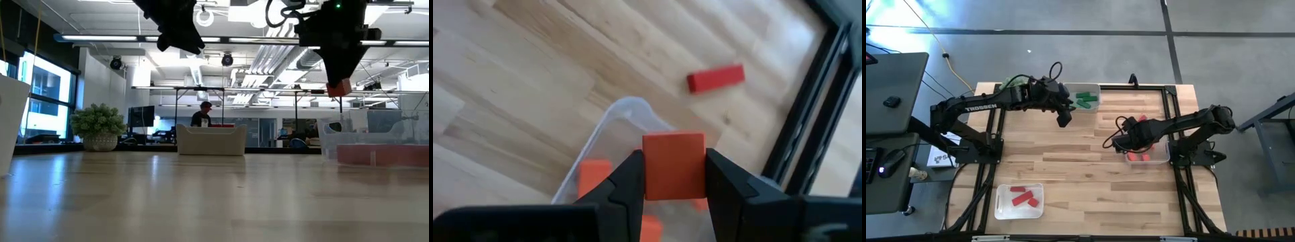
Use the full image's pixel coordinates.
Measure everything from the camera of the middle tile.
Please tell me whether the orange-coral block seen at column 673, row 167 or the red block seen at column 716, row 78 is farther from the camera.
The red block.
